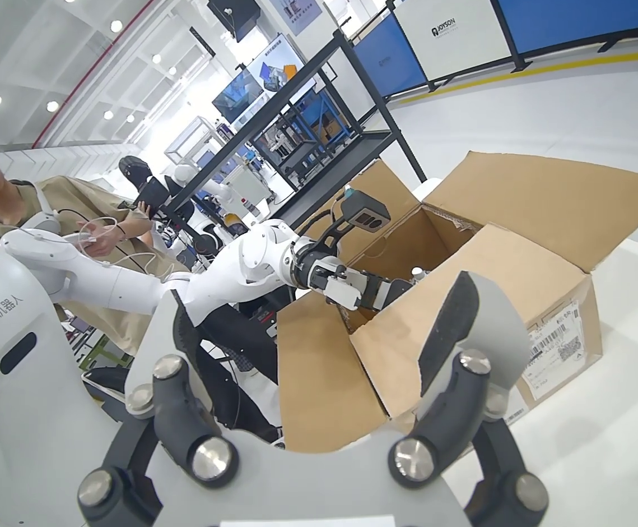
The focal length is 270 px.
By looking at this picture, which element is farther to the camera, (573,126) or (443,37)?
(443,37)

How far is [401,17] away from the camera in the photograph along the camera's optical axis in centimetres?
296.1

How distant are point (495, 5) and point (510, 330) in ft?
10.75

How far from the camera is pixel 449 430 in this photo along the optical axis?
0.06m

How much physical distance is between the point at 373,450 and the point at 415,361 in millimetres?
253

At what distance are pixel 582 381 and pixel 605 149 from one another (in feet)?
5.13

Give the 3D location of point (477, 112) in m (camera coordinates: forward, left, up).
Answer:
(2.324, -1.418, 1.334)

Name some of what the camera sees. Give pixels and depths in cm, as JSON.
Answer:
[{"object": "printed barcode label", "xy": [557, 338], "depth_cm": 25.7}]

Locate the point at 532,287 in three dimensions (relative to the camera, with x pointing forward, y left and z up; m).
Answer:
(0.252, -0.208, -0.026)

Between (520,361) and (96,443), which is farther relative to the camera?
(96,443)

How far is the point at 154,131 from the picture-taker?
16.086 feet

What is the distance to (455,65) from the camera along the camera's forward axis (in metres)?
2.83

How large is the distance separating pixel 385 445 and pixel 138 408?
0.220ft

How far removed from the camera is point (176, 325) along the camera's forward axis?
95 mm

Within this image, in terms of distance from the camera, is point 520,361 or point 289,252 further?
point 289,252

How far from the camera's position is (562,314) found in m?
0.24

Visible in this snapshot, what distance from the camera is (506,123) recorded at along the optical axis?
6.197 feet

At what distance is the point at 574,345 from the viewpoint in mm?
267
